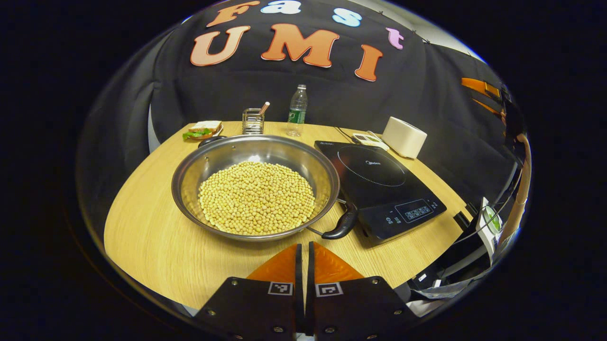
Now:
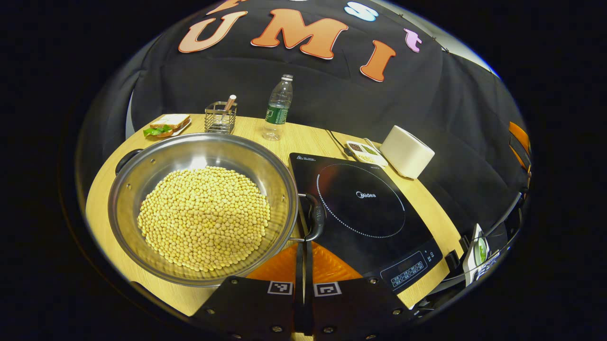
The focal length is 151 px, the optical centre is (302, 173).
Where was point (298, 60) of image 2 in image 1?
[303, 70]
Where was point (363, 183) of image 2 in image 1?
[369, 156]
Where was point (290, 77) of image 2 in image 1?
[304, 86]
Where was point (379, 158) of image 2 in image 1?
[381, 144]
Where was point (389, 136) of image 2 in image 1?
[387, 126]
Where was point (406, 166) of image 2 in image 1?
[404, 148]
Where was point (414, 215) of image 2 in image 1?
[413, 177]
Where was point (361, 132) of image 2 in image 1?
[363, 126]
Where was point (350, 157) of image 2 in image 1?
[357, 143]
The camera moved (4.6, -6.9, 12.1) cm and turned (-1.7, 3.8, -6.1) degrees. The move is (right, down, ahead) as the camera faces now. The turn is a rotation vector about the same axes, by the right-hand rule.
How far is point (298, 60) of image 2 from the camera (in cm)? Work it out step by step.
Same point in image 1: (303, 70)
Lens distortion: too large to triangulate
Depth ≈ 47.9 cm
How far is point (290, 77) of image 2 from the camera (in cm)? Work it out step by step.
Same point in image 1: (304, 86)
Lens distortion: too large to triangulate
Depth ≈ 34.1 cm
